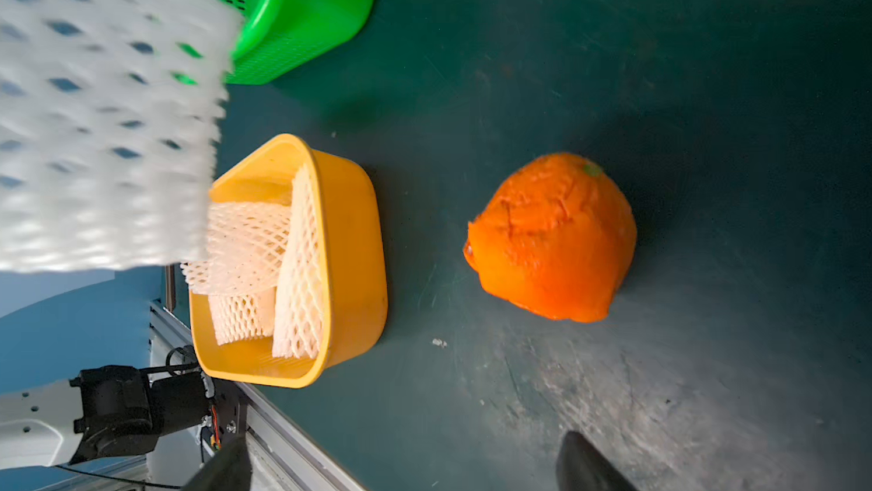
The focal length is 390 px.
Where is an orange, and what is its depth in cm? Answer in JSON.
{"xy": [552, 235], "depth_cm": 14.8}
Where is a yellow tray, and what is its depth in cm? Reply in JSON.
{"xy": [260, 179], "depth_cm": 34.4}
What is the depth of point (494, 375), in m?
0.232
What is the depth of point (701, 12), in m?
0.164
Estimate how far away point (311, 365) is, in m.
0.261
